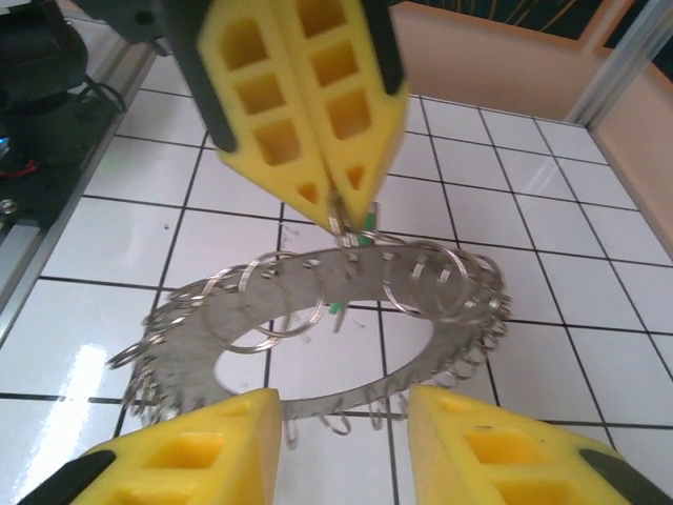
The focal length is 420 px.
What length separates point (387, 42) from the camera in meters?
0.097

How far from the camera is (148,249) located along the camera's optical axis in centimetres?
38.5

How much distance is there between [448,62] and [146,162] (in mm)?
497

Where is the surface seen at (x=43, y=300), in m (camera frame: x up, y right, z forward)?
(-0.035, -0.239, 0.336)

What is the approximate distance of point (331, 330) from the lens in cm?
37.1

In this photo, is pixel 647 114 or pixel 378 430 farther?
pixel 647 114

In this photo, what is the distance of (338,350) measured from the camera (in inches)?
14.17

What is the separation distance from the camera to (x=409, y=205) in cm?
49.6

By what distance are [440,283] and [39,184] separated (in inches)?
16.76

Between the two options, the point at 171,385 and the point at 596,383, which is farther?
the point at 596,383

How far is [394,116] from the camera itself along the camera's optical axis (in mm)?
102

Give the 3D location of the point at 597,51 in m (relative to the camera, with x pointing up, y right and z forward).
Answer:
(0.336, 0.427, 0.670)

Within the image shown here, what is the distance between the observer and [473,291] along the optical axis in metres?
0.128

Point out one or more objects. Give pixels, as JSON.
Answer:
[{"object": "keyring", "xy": [179, 358]}]

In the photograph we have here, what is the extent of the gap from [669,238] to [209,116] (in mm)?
673

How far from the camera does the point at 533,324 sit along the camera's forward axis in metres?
0.421

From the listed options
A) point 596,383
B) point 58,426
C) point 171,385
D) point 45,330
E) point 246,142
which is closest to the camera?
point 246,142

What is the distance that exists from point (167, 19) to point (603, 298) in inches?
20.09
